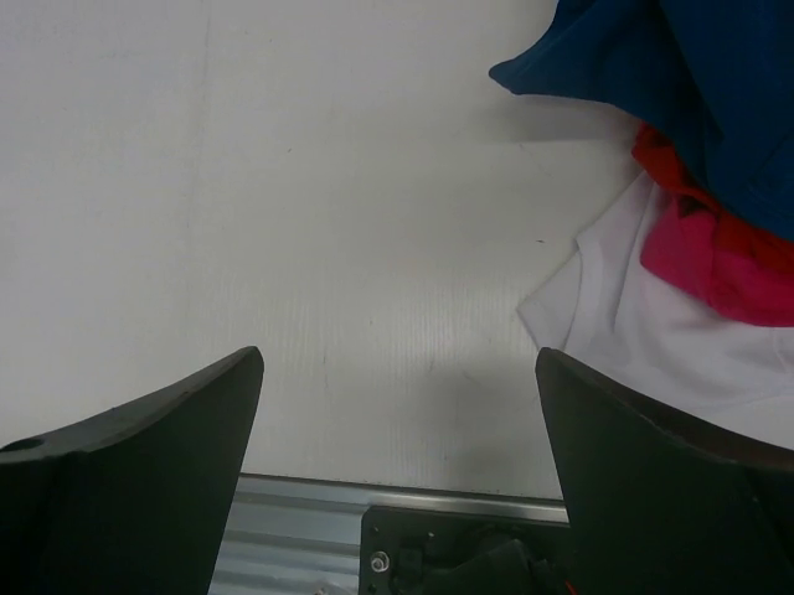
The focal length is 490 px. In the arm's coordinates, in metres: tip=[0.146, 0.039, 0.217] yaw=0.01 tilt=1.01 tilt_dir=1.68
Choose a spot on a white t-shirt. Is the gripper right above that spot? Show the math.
White t-shirt: at (651, 341)
Spot straight below the gripper: (444, 361)
Error right in the picture ~ 0.140 m
Error up in the picture ~ 0.013 m
Picture right, in the arm's axes = (cos(yaw), sin(yaw)) = (cos(0.01), sin(0.01)) = (1.000, 0.010)
Picture up, in the arm's axes = (-sin(yaw), cos(yaw)) = (-0.010, 1.000)
Move = error right * picture right + error up * picture up = 0.140 * (1.000, 0.010) + 0.013 * (-0.010, 1.000) = (0.140, 0.014) m
New position = tip + move = (0.146, 0.039) + (0.140, 0.014) = (0.286, 0.053) m
Distance to move = sqrt(0.140**2 + 0.014**2) = 0.141 m
Lined up (within 0.02 m)? 0.141 >= 0.02, so no
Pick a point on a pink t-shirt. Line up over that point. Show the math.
Pink t-shirt: at (733, 270)
Spot straight below the gripper: (444, 361)
Error right in the picture ~ 0.181 m
Error up in the picture ~ 0.054 m
Picture right, in the arm's axes = (cos(yaw), sin(yaw)) = (cos(0.01), sin(0.01)) = (1.000, 0.010)
Picture up, in the arm's axes = (-sin(yaw), cos(yaw)) = (-0.010, 1.000)
Move = error right * picture right + error up * picture up = 0.181 * (1.000, 0.010) + 0.054 * (-0.010, 1.000) = (0.180, 0.056) m
New position = tip + move = (0.146, 0.039) + (0.180, 0.056) = (0.326, 0.095) m
Distance to move = sqrt(0.180**2 + 0.056**2) = 0.189 m
Lined up before the move (within 0.02 m)? 0.189 >= 0.02, so no
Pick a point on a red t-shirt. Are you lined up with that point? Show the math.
Red t-shirt: at (666, 156)
Spot straight below the gripper: (444, 361)
Error right in the picture ~ 0.140 m
Error up in the picture ~ 0.122 m
Picture right, in the arm's axes = (cos(yaw), sin(yaw)) = (cos(0.01), sin(0.01)) = (1.000, 0.010)
Picture up, in the arm's axes = (-sin(yaw), cos(yaw)) = (-0.010, 1.000)
Move = error right * picture right + error up * picture up = 0.140 * (1.000, 0.010) + 0.122 * (-0.010, 1.000) = (0.139, 0.123) m
New position = tip + move = (0.146, 0.039) + (0.139, 0.123) = (0.285, 0.162) m
Distance to move = sqrt(0.139**2 + 0.123**2) = 0.186 m
Lined up (within 0.02 m)? 0.186 >= 0.02, so no
